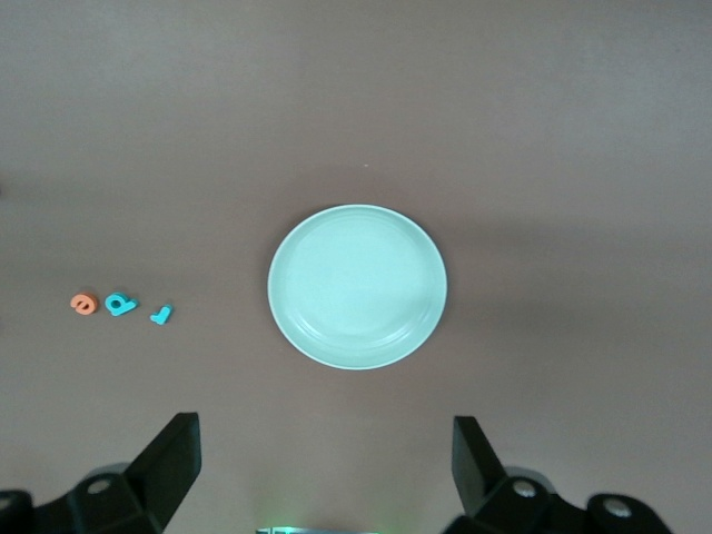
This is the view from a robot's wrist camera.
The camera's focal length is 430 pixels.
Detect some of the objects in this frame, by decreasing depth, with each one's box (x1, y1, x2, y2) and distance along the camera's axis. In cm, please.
turquoise plate: [268, 205, 447, 369]; 50.0 cm
orange letter: [70, 293, 98, 315]; 49.9 cm

